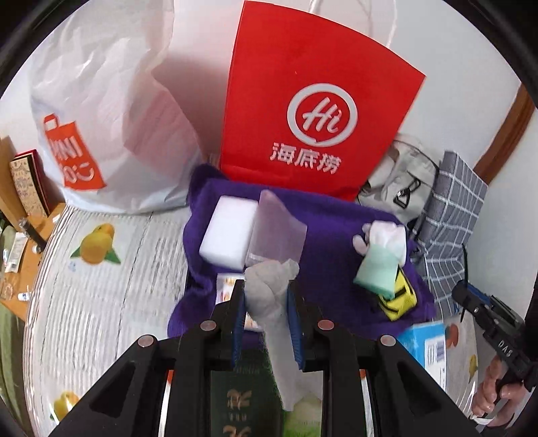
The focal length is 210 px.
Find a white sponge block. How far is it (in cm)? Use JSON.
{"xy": [227, 238], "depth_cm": 22.6}
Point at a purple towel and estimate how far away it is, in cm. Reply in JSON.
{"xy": [329, 264], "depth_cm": 27.8}
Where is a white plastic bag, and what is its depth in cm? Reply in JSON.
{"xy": [118, 145], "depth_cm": 13.4}
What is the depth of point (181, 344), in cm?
6.2
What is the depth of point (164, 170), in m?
0.210
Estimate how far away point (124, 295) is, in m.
0.193
